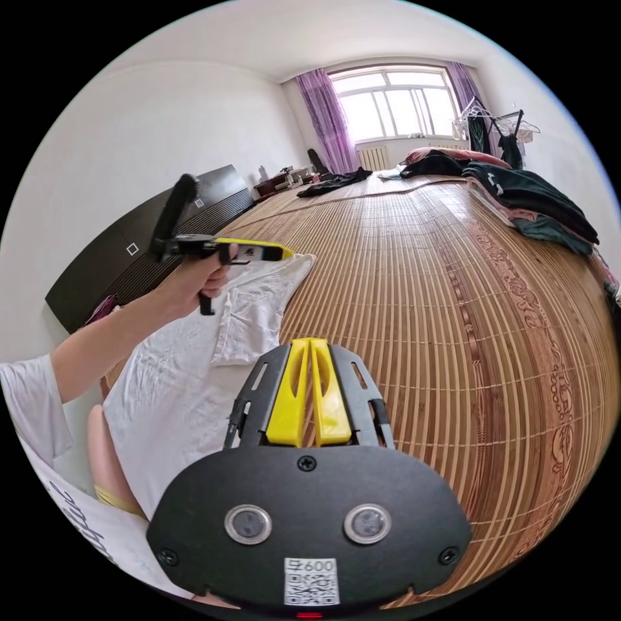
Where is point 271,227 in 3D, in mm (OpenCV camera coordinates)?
(-195, -441, 811)

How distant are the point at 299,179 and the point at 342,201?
2.131m

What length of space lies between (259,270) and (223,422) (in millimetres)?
401

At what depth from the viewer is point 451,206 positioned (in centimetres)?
42.5

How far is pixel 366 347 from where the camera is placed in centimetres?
25.9

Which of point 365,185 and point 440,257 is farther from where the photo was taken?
point 365,185

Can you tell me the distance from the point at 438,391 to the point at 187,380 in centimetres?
43.7

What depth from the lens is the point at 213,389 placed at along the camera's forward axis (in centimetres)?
28.2

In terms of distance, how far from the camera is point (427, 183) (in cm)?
64.3

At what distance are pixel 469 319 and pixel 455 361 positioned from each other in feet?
0.263

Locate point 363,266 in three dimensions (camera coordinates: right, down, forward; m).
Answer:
(0.116, -0.114, 0.388)

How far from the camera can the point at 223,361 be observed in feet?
1.035

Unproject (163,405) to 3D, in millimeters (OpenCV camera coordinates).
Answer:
(-314, 185, 282)

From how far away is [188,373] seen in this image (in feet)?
1.061

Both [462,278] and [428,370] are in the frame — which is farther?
[462,278]

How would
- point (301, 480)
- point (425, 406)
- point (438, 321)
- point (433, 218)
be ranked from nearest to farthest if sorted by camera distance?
point (301, 480)
point (425, 406)
point (438, 321)
point (433, 218)

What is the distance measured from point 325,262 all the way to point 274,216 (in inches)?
29.05

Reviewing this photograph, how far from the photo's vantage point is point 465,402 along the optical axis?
0.157m

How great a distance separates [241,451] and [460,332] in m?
0.296

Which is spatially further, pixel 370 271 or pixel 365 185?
pixel 365 185

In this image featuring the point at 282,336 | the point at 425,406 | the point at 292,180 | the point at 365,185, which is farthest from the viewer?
the point at 292,180

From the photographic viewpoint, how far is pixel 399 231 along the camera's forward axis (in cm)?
44.9

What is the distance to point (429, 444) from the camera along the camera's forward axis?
147mm
